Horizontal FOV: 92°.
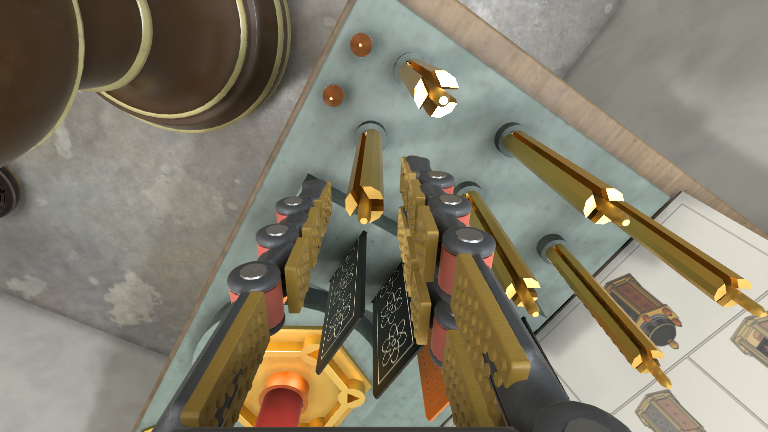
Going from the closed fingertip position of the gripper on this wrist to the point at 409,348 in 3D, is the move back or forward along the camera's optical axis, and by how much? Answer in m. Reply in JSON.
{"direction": "forward", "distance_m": 0.071}

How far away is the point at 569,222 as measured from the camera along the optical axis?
34.4 centimetres

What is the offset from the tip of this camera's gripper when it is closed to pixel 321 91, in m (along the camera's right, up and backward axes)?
(-0.040, 0.098, -0.124)

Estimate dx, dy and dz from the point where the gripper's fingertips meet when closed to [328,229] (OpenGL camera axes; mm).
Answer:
(-38, -12, -142)

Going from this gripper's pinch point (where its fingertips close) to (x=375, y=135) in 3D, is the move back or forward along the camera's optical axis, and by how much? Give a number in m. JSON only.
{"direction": "forward", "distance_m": 0.106}

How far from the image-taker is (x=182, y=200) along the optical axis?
122.4 centimetres

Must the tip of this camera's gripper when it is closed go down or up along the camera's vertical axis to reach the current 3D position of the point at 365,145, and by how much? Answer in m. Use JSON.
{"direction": "up", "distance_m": 0.047}

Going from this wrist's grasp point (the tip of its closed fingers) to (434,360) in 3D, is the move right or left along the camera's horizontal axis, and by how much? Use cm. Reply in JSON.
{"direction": "right", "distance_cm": 2.5}

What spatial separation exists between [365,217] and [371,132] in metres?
0.134

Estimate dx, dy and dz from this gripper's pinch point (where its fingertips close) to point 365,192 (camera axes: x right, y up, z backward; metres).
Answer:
(0.000, 0.011, -0.008)

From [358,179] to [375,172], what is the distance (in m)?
0.010

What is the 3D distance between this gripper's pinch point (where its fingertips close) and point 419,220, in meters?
0.054

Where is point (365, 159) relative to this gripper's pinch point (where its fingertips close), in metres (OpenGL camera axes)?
(-0.002, 0.033, -0.049)

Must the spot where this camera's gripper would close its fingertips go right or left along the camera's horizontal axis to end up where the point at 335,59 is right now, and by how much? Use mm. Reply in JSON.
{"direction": "left", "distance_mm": 28}

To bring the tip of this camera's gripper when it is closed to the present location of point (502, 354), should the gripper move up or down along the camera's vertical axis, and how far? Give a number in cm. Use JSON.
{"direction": "down", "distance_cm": 2.6}

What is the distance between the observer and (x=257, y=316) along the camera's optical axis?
97 mm

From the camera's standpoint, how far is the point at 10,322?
4.287ft

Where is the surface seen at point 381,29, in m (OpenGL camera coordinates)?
(-0.002, 0.138, -0.274)

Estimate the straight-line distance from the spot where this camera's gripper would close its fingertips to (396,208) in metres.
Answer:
0.169

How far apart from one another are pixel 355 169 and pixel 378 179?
2.3 cm
